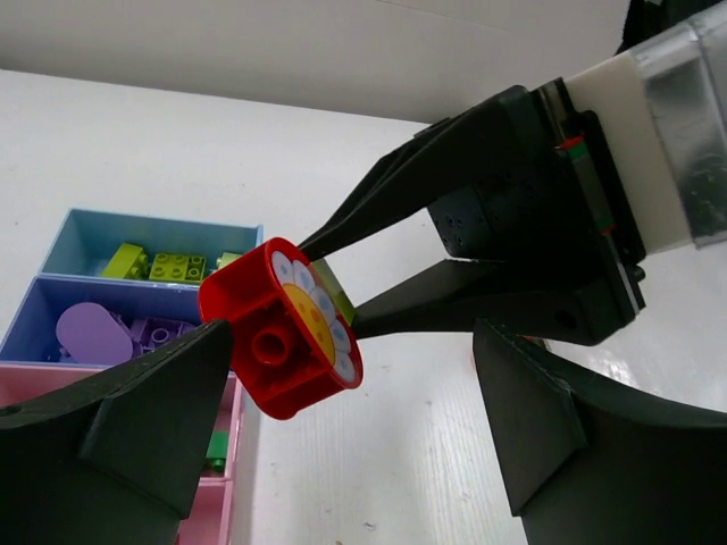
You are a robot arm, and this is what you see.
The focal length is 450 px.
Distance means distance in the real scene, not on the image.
Operator: Compute the norm of the vector from the spot at pixel <441, 414> to the spot at pixel <619, 418>. Round it.
Robot: 37 cm
Operator: Compare the spot at pixel <80, 60> with the spot at pixel <40, 340>: which one is closer to the camera?
Robot: the spot at pixel <40, 340>
Operator: The spot at pixel <141, 204> from the spot at pixel <40, 340>, distance? Round it.
Robot: 20 cm
